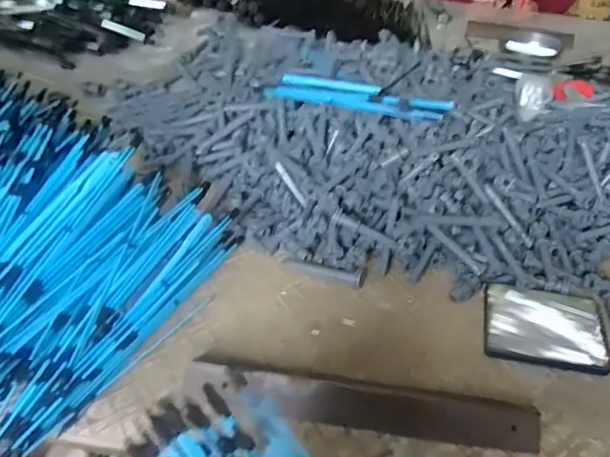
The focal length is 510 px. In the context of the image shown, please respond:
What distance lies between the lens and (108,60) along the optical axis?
3.267 ft

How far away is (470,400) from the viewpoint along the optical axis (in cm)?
44.0

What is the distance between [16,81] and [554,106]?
2.510 feet

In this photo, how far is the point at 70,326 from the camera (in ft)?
1.65

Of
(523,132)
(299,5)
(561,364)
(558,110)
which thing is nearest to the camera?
(561,364)

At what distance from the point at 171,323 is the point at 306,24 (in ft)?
2.41

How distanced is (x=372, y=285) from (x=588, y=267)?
253 millimetres

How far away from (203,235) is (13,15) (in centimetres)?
68.2

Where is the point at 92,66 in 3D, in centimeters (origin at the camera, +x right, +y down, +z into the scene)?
(-35.9, -28.3, 97.2)

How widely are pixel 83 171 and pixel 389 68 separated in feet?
1.43

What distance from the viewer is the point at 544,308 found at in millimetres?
761

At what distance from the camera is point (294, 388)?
45.0 cm

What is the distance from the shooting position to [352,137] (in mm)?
681

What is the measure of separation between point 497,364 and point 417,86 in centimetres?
42.2

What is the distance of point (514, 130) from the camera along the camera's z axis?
68.8 centimetres

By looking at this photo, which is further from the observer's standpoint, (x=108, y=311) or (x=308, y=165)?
(x=308, y=165)

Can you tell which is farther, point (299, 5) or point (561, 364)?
point (299, 5)

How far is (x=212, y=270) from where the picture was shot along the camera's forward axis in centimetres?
58.4

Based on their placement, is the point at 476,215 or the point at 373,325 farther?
the point at 476,215

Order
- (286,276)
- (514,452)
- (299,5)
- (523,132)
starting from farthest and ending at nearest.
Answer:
(299,5)
(523,132)
(286,276)
(514,452)

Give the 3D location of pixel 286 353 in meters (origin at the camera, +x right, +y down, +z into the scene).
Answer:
(-0.014, 0.123, 0.514)

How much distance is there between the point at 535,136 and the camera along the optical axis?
67.2 cm

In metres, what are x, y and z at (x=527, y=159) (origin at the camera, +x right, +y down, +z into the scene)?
(0.300, -0.093, 0.648)
